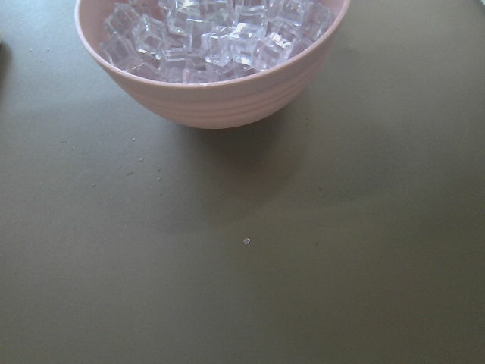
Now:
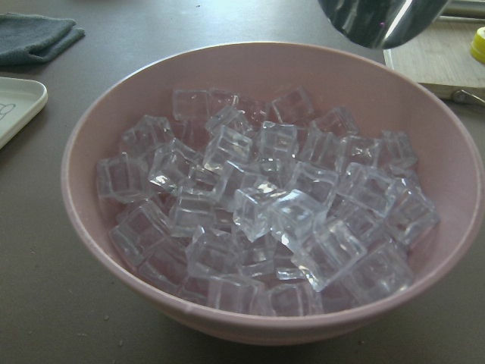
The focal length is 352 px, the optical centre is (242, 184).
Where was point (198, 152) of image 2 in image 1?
[163, 21]
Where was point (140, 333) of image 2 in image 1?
[168, 159]
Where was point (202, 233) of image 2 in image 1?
[188, 72]
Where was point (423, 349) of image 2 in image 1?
[346, 109]
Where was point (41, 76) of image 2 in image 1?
out of view
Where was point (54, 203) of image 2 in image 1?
[59, 107]
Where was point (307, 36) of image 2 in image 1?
out of view
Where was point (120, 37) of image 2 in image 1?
out of view
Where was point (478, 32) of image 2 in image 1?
out of view
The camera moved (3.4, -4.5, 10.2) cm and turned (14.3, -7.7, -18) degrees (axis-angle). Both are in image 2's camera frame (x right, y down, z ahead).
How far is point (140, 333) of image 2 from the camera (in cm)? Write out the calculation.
In image 1: (168, 159)
Lens distortion: small
Without the rotation = (168, 159) rotated by (-14.3, 7.7, 18) degrees = (213, 232)
Disparity in y = 232 − 333 = -101 px
Pixels from centre = 232 − 184 = 48 px
Depth = (focal length × move down − pixels from centre × move ahead) ÷ disparity = (352 × (-4.5) − 48 × 10.2) ÷ (-101) = (-1584 − 489.6) ÷ (-101) = -2073.6 ÷ (-101) = 20.5 cm
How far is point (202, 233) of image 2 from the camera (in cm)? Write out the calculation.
In image 1: (188, 72)
Lens distortion: small
Without the rotation = (188, 72) rotated by (-14.3, 7.7, 18) degrees = (258, 159)
Disparity in y = 159 − 233 = -74 px
Pixels from centre = 159 − 184 = -25 px
Depth = (focal length × move down − pixels from centre × move ahead) ÷ disparity = (352 × (-4.5) − (-25) × 10.2) ÷ (-74) = (-1584 − (-255)) ÷ (-74) = -1329 ÷ (-74) = 18.0 cm
